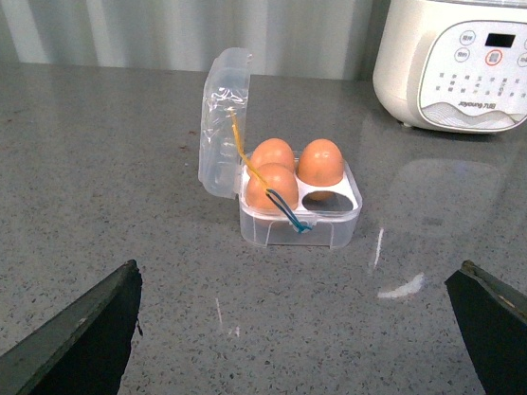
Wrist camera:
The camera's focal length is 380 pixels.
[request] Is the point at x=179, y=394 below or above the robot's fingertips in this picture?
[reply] In the picture, the point at x=179, y=394 is below the robot's fingertips.
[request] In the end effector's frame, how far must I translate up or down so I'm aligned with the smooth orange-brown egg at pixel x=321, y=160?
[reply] The up/down move of the end effector in its own frame that lines it up with the smooth orange-brown egg at pixel x=321, y=160 is 6.6 cm down.
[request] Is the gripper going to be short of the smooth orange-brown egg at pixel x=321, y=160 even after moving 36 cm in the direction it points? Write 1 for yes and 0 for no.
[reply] 0
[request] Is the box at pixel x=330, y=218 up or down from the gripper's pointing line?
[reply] In the gripper's frame, the vertical direction toward the box at pixel x=330, y=218 is down.
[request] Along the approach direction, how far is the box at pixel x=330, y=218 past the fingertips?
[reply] Projected onto the approach axis, the distance from the fingertips to the box comes to 16.4 cm.
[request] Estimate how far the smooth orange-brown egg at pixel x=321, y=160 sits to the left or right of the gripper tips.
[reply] I need to move sideways to line up with the smooth orange-brown egg at pixel x=321, y=160, and the move is 4.3 cm right.
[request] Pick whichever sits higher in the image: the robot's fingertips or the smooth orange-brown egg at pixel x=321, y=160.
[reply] The smooth orange-brown egg at pixel x=321, y=160 is higher in the image.
